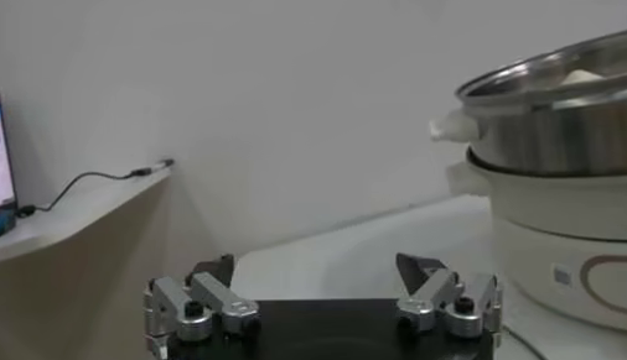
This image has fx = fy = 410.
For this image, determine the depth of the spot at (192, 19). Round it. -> 0.70 m.
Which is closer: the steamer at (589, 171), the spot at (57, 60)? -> The steamer at (589, 171), it seems.
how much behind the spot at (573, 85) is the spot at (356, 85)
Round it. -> Something like 0.41 m.
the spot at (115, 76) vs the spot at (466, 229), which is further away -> The spot at (115, 76) is the farther one.
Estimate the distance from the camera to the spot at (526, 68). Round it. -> Roughly 0.51 m from the viewpoint.
